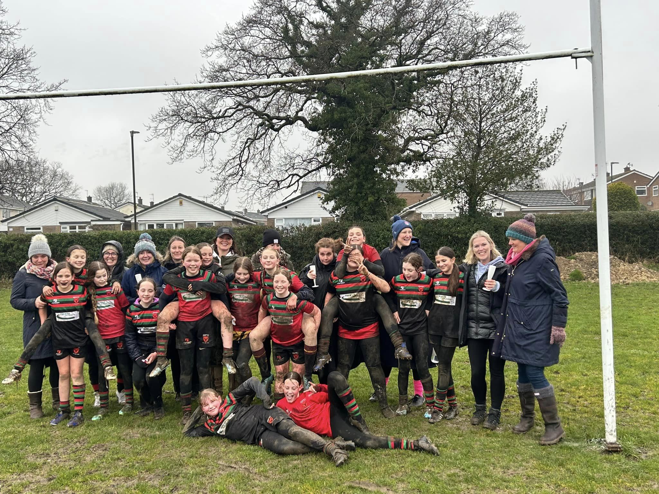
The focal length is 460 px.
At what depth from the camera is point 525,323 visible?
4.35m

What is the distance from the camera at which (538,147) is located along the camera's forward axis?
1689cm

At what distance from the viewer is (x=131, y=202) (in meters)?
62.5

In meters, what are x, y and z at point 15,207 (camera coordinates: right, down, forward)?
(-35.42, -4.45, 52.47)

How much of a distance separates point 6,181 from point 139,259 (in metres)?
21.1

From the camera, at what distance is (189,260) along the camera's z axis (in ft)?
16.5

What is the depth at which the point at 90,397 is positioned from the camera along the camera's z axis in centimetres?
617

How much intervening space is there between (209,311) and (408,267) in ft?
7.39

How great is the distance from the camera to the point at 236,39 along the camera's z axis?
19859mm

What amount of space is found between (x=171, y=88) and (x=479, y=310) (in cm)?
399

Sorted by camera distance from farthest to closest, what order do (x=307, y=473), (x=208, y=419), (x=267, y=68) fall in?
(x=267, y=68) > (x=208, y=419) > (x=307, y=473)

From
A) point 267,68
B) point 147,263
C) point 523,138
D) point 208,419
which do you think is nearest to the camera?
point 208,419

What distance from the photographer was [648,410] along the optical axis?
5.12 m

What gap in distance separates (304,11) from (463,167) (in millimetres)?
10173

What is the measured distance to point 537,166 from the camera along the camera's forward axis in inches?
667

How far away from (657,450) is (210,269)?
4.75m

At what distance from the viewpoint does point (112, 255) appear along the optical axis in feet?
19.3

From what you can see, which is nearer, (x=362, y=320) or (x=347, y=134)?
(x=362, y=320)

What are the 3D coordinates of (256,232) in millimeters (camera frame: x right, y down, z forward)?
(-3002, -619, 19219)

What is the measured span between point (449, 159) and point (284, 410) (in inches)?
575

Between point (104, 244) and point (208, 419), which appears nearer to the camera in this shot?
point (208, 419)

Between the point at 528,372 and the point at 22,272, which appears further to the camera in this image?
the point at 22,272

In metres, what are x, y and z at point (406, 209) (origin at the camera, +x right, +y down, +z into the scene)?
(4.61, -2.25, 27.89)
